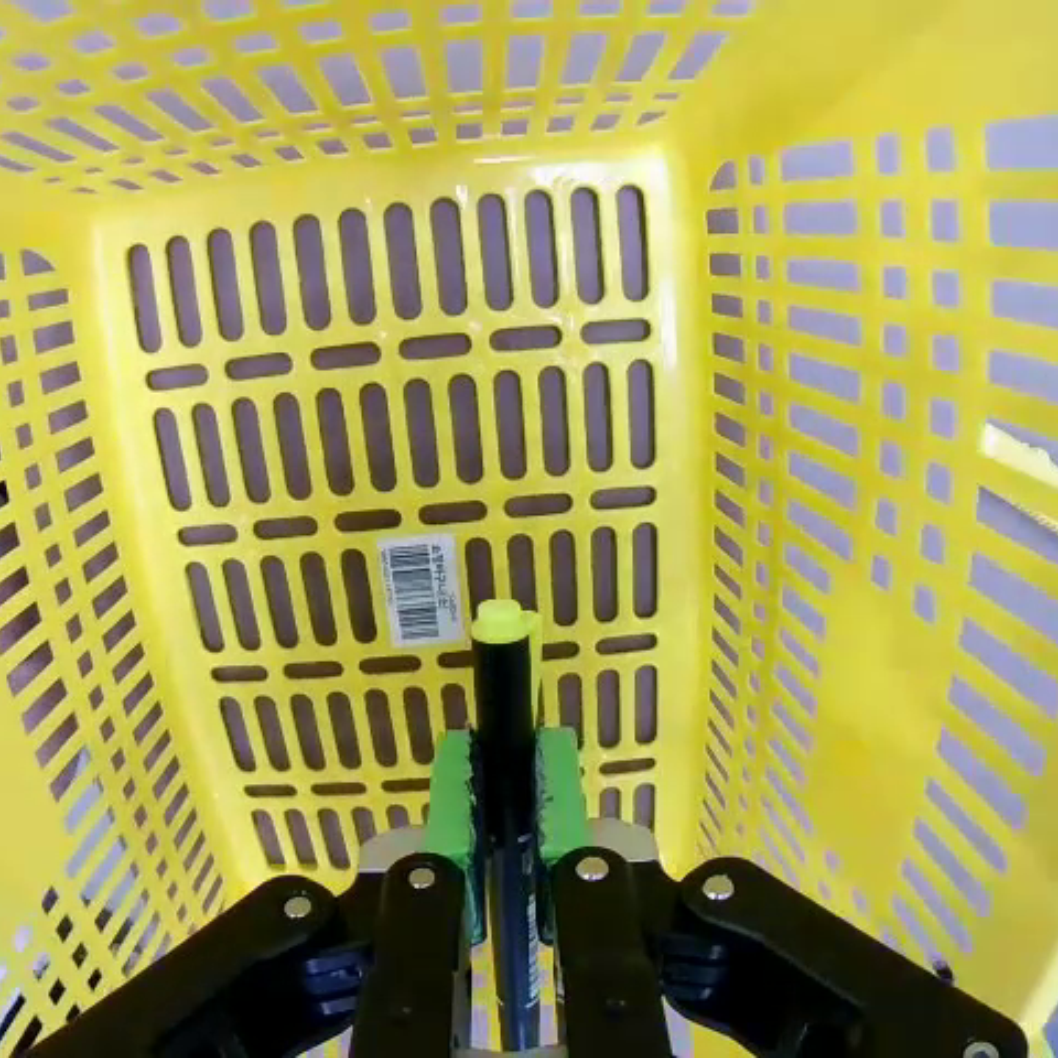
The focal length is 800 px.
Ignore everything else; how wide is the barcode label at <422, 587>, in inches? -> roughly 0.9 inches
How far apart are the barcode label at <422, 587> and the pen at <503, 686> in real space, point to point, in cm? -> They're about 12.5 centimeters apart.
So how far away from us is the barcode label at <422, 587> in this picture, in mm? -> Roughly 263 millimeters from the viewpoint.
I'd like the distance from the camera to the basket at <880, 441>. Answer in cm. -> The depth is 14.7 centimeters.
